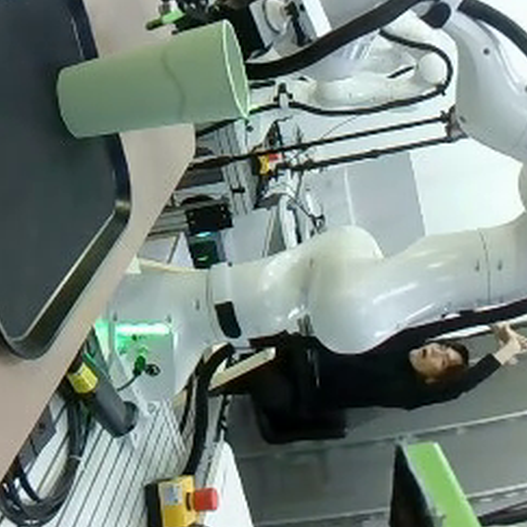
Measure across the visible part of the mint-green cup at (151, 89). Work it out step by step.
Real size ≈ 6.9 cm
Edges: (143, 46), (159, 125)
Size in pixels = √((159 − 143)² + (125 − 46)²) = 81 px
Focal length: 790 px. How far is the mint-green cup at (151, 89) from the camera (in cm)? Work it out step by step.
Distance = focal length × real size ÷ size in pixels = 790 × 6.9 ÷ 81 = 67.3 cm
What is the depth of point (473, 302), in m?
0.989
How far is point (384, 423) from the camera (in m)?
4.162
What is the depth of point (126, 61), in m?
0.662
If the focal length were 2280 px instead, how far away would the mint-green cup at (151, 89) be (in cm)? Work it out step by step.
Distance = focal length × real size ÷ size in pixels = 2280 × 6.9 ÷ 81 = 194.2 cm
